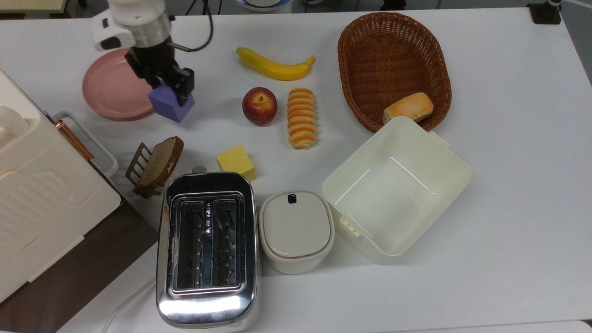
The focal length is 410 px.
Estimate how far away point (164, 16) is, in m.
0.676
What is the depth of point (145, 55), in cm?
71.4
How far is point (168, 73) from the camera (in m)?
0.775
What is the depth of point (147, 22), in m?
0.652
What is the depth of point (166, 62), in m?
0.743
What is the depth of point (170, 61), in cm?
75.0
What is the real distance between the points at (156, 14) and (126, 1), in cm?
5.5
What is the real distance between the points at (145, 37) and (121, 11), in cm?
5.5
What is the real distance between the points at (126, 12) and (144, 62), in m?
0.110
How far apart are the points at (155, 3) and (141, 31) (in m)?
0.050
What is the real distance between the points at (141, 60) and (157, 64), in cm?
2.7
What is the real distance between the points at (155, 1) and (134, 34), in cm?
6.3
